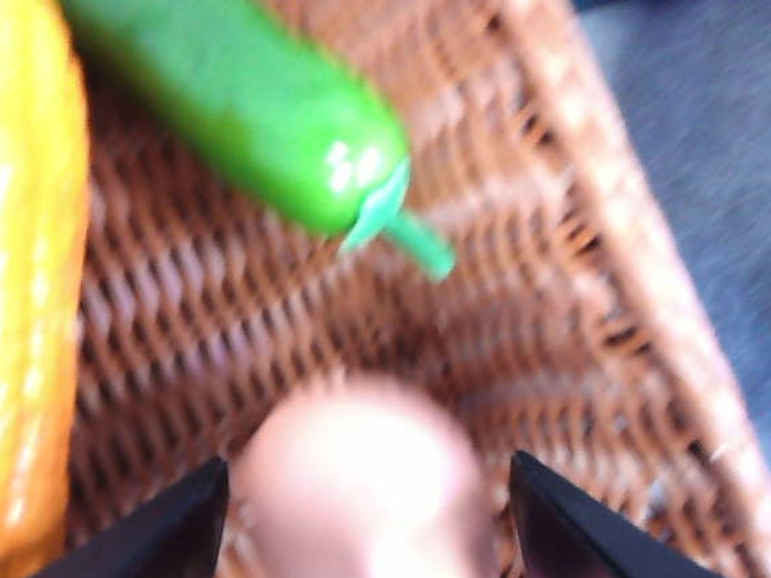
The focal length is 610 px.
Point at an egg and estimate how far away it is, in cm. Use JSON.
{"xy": [359, 484], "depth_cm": 9.7}
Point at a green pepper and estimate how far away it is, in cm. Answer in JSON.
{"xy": [294, 128], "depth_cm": 11.4}
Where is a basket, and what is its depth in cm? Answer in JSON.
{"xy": [566, 342], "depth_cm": 12.5}
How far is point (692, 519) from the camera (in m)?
0.123
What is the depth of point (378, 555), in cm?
9.4
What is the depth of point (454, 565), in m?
0.099
